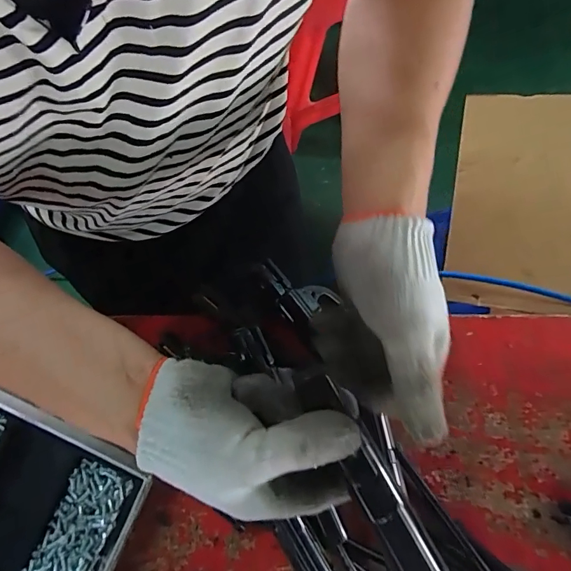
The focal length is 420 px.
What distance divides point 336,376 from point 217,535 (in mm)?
235

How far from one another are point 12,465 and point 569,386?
572mm

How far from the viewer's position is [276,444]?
0.247 meters

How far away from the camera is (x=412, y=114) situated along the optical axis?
29.7cm

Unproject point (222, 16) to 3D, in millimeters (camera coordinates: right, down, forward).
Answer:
(-36, -150, 222)

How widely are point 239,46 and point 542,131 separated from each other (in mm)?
576

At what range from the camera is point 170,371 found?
10.96 inches

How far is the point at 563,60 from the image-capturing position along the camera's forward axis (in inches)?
55.61

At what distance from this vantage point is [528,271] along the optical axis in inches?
24.79

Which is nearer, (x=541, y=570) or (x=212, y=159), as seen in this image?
(x=212, y=159)

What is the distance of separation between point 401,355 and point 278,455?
0.091 meters

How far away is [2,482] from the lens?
1.289 feet

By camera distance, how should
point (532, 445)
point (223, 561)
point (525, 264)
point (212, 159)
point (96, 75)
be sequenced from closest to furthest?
point (96, 75)
point (212, 159)
point (223, 561)
point (532, 445)
point (525, 264)

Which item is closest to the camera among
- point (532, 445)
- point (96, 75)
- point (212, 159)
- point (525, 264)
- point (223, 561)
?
point (96, 75)

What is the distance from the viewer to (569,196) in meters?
0.624

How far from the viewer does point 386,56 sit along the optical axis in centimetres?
31.6

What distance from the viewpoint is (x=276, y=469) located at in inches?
9.66

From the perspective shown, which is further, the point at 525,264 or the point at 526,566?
the point at 525,264

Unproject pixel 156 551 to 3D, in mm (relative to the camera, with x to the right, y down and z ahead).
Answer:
(-129, 259, 421)

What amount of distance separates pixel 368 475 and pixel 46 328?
0.223 meters

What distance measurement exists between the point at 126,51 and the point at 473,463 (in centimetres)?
48.6

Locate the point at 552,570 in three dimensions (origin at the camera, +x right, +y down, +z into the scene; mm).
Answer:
(262, 281, 463)

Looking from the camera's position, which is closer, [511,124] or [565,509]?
[565,509]
